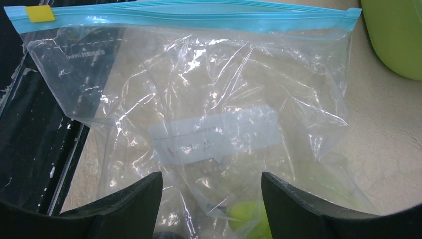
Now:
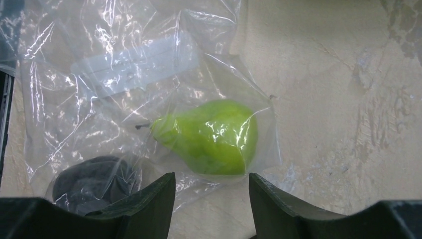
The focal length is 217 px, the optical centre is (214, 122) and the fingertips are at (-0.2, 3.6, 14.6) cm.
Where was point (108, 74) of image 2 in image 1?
[186, 140]
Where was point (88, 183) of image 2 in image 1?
out of view
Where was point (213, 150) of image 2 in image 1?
out of view
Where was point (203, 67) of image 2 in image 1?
[282, 147]
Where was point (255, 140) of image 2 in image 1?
out of view
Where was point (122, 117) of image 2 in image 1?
[192, 189]
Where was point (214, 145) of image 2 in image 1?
out of view
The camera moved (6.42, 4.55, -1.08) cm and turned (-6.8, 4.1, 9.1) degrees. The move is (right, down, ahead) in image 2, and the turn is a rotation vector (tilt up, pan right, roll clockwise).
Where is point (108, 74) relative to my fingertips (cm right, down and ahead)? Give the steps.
In image 1: (186, 140)
Lens distortion: small
Corrected for the turn = (186, 140) rotated by (6.8, -4.1, -9.1) degrees = (171, 120)
Disparity in x = 171 − 108 = 63 px
Pixels from centre = 171 − 214 = -43 px
Depth = (focal length × move right − pixels from centre × move ahead) / disparity = (217 × 6.42 − (-43) × (-1.08)) / 63 = (1393.14 − 46.44) / 63 = 1346.7 / 63 = 21.4 cm
Right of the camera ≈ -10.6 cm
Down from the camera ≈ -4.7 cm
From the fingertips = (right, down, depth) − fingertips = (-10.6, -4.7, 21.4) − (-0.2, 3.6, 14.6) = (-10.4, -8.3, 6.8) cm
Between the fingers? no
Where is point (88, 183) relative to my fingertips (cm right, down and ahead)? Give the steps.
In image 1: out of view, so can't triangulate
Depth by eye ≈ 16.6 cm
Right of the camera ≈ -9.8 cm
Down from the camera ≈ 4.8 cm
From the fingertips = (right, down, depth) − fingertips = (-9.8, 4.8, 16.6) − (-0.2, 3.6, 14.6) = (-9.6, 1.2, 2.0) cm
Between the fingers? no
